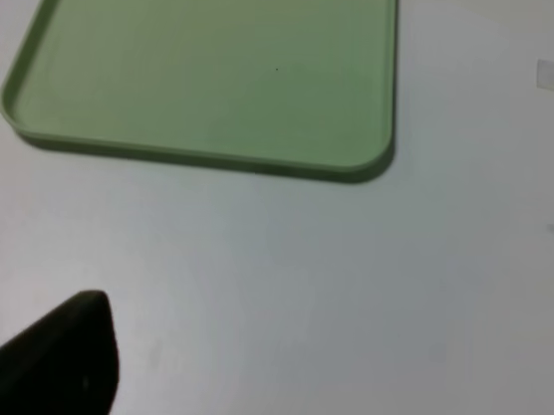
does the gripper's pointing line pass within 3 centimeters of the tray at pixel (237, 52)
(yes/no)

no

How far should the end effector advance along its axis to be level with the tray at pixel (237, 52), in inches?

13.1

